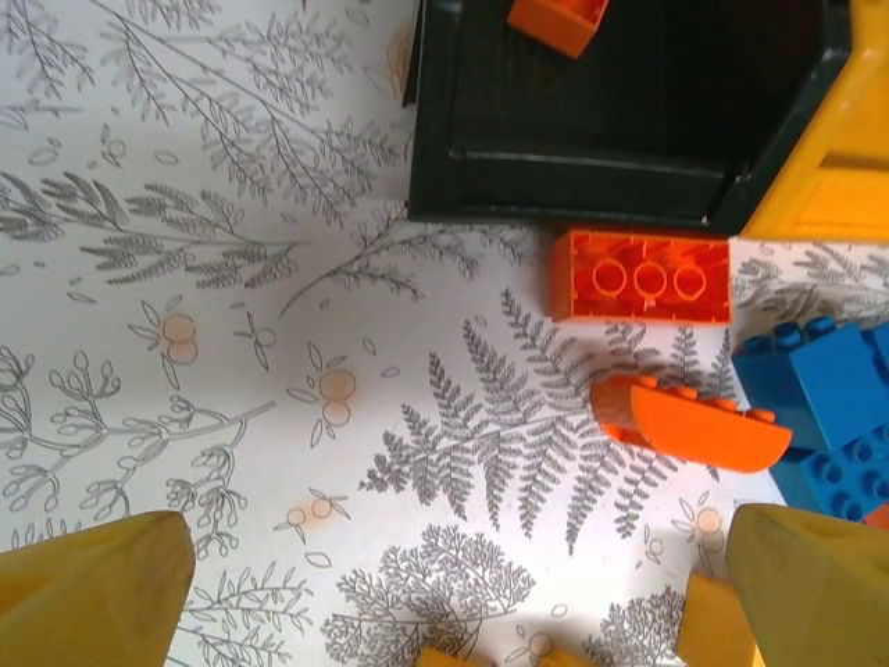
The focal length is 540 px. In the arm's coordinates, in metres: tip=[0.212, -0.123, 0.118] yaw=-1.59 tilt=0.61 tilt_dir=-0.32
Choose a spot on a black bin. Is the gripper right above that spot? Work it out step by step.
Black bin: pixel (584, 167)
Where the gripper would land: (398, 466)
Error right in the image ≈ 0.053 m
Error up in the image ≈ 0.096 m
Image right, in the arm's axes = (cos(yaw), sin(yaw)) = (cos(-1.59), sin(-1.59)) = (-0.019, -1.000)
Image up, in the arm's axes = (-sin(yaw), cos(yaw)) = (1.000, -0.019)
Move = error right × image right + error up × image up = 0.053 × (-0.019, -1.000) + 0.096 × (1.000, -0.019) = (0.095, -0.055) m
New position = tip + move = (0.212, -0.123) + (0.095, -0.055) = (0.307, -0.178) m
Distance to move = √(0.095² + (-0.055)²) = 0.110 m
Lined up (within 0.02 m)? 0.110 ≥ 0.02, so no
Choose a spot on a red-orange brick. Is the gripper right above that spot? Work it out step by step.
Red-orange brick: pixel (556, 21)
Where the gripper would land: (398, 466)
Error right in the image ≈ 0.055 m
Error up in the image ≈ 0.162 m
Image right, in the arm's axes = (cos(yaw), sin(yaw)) = (cos(-1.59), sin(-1.59)) = (-0.019, -1.000)
Image up, in the arm's axes = (-sin(yaw), cos(yaw)) = (1.000, -0.019)
Move = error right × image right + error up × image up = 0.055 × (-0.019, -1.000) + 0.162 × (1.000, -0.019) = (0.161, -0.058) m
New position = tip + move = (0.212, -0.123) + (0.161, -0.058) = (0.373, -0.181) m
Distance to move = √(0.161² + (-0.058)²) = 0.171 m
Lined up (within 0.02 m)? 0.171 ≥ 0.02, so no
